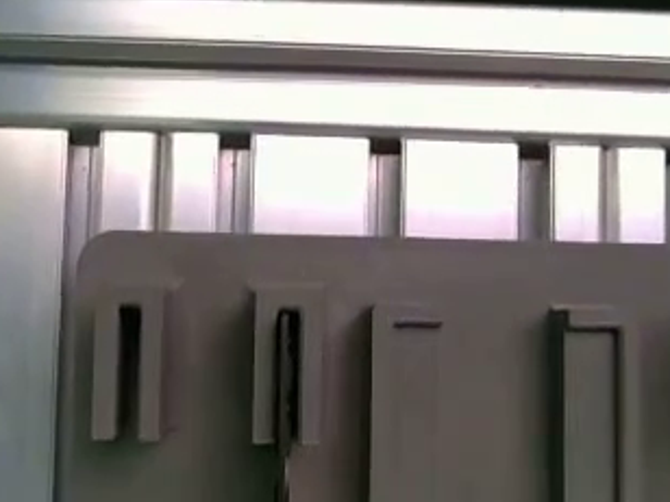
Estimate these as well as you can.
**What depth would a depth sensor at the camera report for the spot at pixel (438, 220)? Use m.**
0.230 m.

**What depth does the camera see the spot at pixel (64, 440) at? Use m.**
0.215 m.

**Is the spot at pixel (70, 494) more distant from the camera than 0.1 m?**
Yes.

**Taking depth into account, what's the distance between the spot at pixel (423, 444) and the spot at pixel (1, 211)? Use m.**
0.122 m.

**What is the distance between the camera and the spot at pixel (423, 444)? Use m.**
0.210 m.

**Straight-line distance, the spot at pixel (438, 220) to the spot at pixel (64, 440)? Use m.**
0.113 m.

